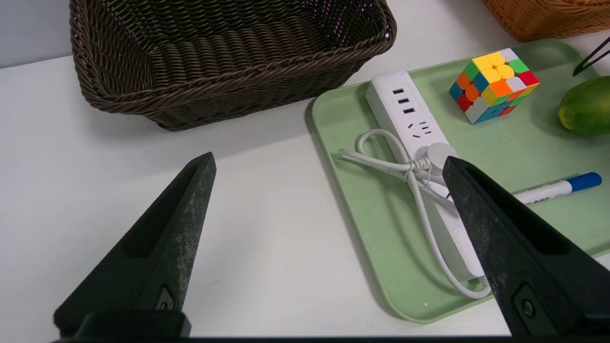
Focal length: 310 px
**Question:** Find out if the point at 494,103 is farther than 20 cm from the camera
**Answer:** Yep

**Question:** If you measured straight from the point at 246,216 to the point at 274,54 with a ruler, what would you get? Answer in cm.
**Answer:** 21.5 cm

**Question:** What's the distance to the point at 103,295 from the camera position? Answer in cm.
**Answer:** 6.4 cm

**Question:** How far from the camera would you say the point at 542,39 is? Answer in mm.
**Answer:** 423 mm

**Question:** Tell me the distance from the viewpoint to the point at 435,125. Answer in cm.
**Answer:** 33.2 cm

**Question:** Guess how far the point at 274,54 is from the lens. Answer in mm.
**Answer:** 397 mm

